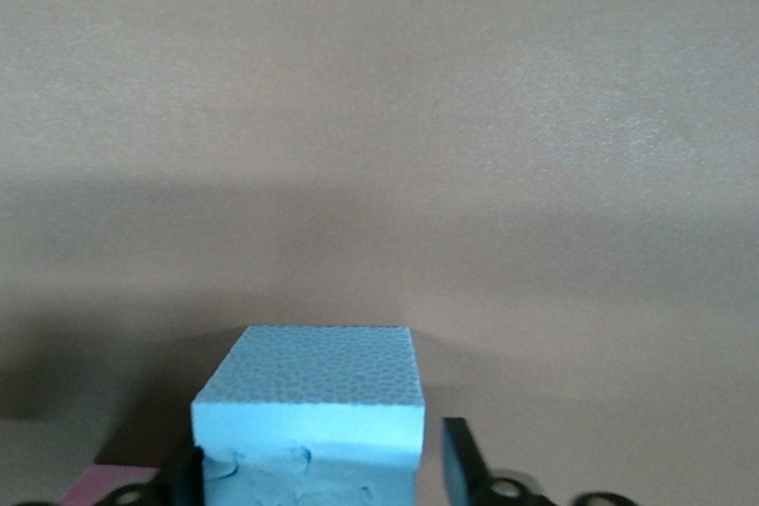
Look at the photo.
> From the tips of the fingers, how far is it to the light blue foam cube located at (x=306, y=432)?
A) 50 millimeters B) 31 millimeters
A
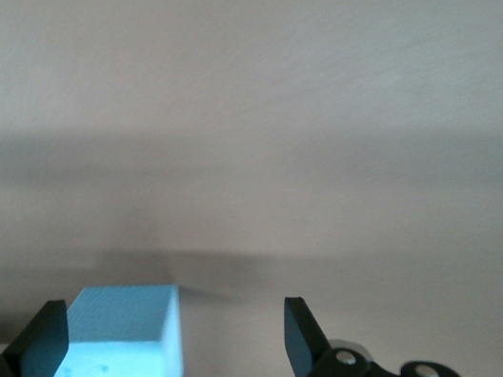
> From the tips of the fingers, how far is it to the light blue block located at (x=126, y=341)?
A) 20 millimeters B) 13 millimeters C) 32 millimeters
C
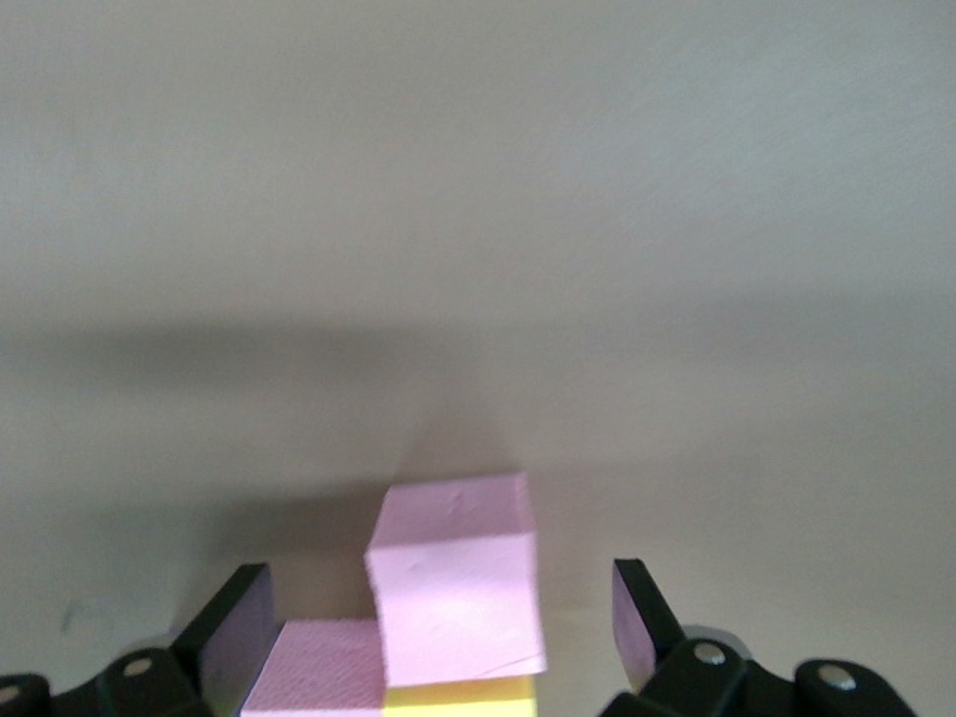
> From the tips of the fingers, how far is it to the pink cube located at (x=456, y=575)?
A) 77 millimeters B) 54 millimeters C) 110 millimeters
B
